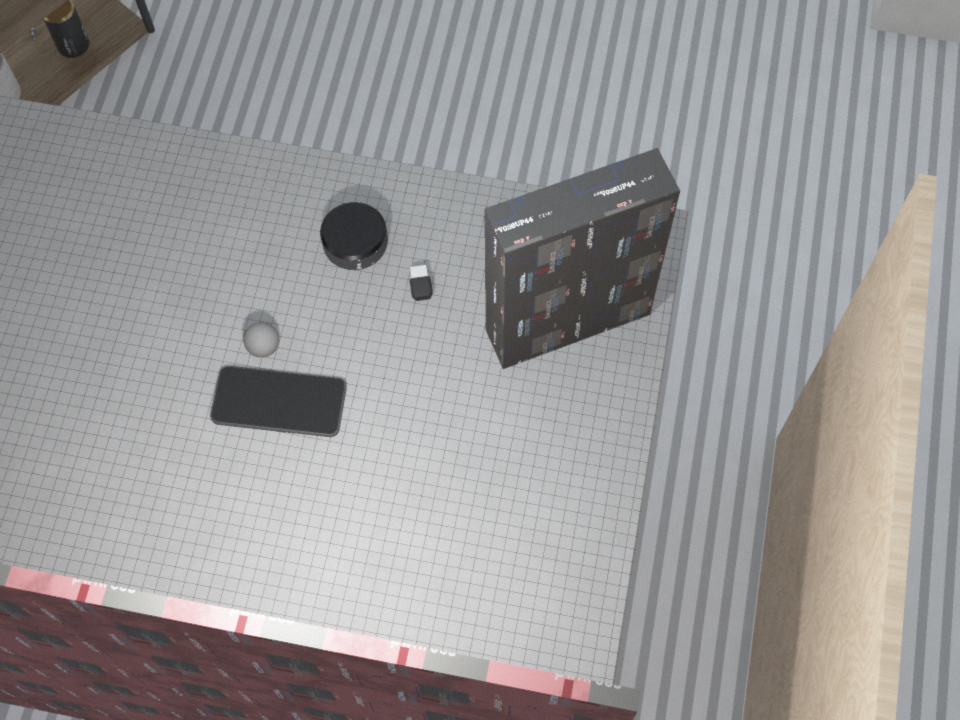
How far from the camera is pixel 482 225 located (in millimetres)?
1799

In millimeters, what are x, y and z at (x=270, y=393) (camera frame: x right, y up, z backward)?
(-258, -41, -1697)

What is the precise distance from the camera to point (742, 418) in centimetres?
249.4

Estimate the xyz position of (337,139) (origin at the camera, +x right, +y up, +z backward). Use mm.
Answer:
(-283, 438, -2738)

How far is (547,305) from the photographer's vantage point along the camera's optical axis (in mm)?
1595

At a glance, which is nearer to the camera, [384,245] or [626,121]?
[384,245]

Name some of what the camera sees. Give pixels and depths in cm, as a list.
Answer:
- plug (420, 283): 174.8 cm
- box (576, 256): 150.8 cm

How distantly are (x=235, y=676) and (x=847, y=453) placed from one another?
0.823 metres

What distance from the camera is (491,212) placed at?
1455mm

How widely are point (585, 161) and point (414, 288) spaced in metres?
1.054

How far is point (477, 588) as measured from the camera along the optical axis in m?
1.606

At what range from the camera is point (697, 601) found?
7.742ft

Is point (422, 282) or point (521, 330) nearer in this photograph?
point (521, 330)

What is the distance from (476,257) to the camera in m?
1.780

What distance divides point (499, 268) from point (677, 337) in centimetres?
111.9

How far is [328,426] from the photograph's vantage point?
1.679 meters

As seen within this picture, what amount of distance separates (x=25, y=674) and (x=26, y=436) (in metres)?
0.405

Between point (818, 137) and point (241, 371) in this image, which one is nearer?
point (241, 371)
